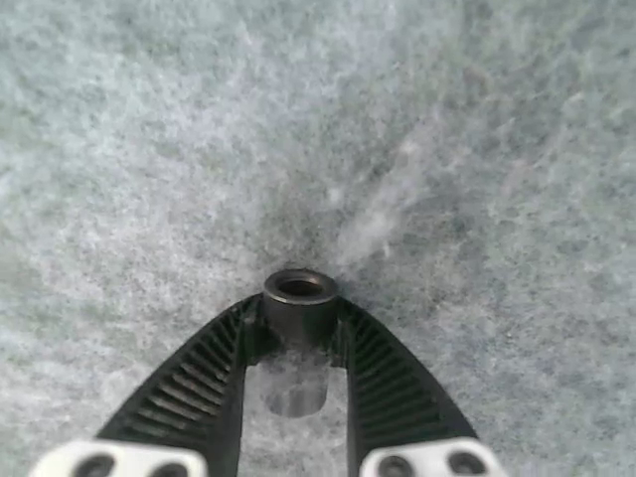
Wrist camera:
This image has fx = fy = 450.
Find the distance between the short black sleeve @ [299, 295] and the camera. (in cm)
11.3 centimeters
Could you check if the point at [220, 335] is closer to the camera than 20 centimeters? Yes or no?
yes
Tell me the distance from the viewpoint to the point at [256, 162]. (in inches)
4.2 inches
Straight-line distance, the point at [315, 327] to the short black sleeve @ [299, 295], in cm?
1.0 centimeters
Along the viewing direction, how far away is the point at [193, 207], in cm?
11.2 centimeters
